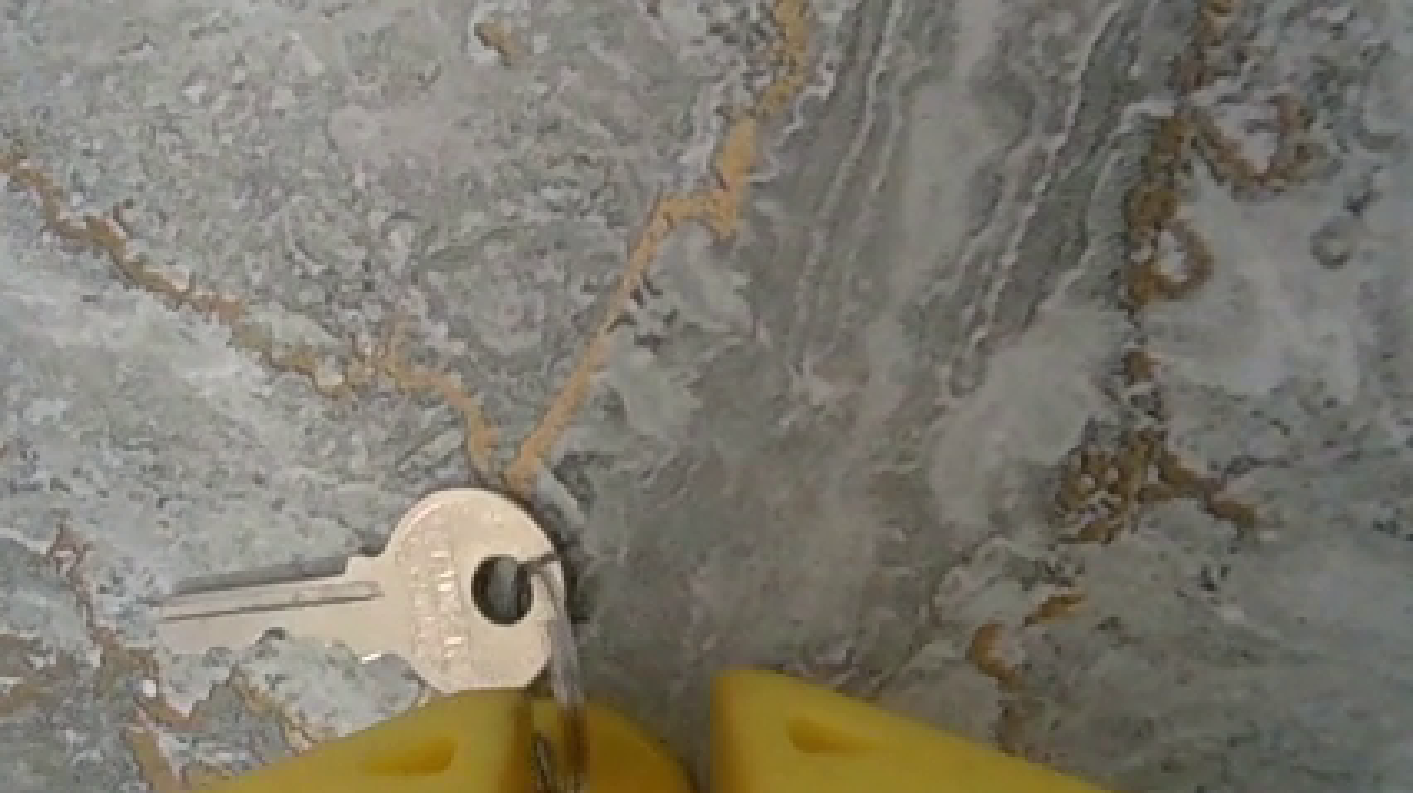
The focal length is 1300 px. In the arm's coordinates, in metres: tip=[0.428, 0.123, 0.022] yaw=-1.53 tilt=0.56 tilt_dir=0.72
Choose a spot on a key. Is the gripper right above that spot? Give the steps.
Key: at (399, 602)
Spot straight below the gripper: (638, 728)
Offset right in the picture ~ -0.021 m
Offset up in the picture ~ 0.007 m
Picture right, in the arm's axes = (cos(yaw), sin(yaw)) = (cos(-1.53), sin(-1.53)) = (0.041, -0.999)
Picture up, in the arm's axes = (-sin(yaw), cos(yaw)) = (0.999, 0.041)
Move = offset right * picture right + offset up * picture up = -0.021 * (0.041, -0.999) + 0.007 * (0.999, 0.041) = (0.006, 0.021) m
Target = tip + move = (0.428, 0.123) + (0.006, 0.021) = (0.434, 0.144) m
Length of the move = sqrt(0.006**2 + 0.021**2) = 0.022 m
Lined up (within 0.02 m)? 0.022 >= 0.02, so no
